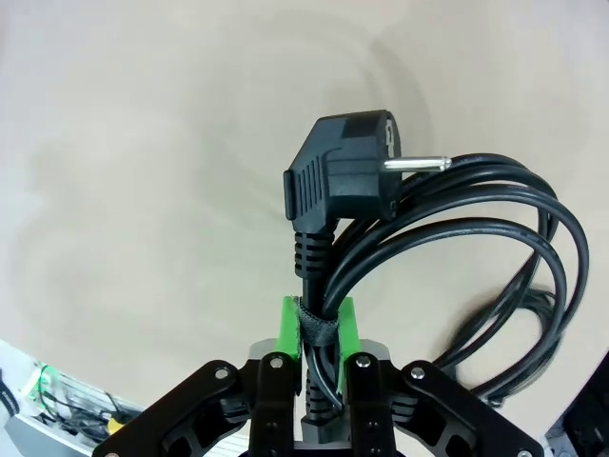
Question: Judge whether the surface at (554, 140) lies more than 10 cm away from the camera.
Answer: Yes

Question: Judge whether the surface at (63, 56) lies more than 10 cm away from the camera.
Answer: Yes

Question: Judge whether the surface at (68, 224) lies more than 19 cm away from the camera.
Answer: Yes

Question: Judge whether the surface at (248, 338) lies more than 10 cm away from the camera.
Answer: Yes

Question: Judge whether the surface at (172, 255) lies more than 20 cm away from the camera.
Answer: Yes

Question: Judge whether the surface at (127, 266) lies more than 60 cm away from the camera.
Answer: No

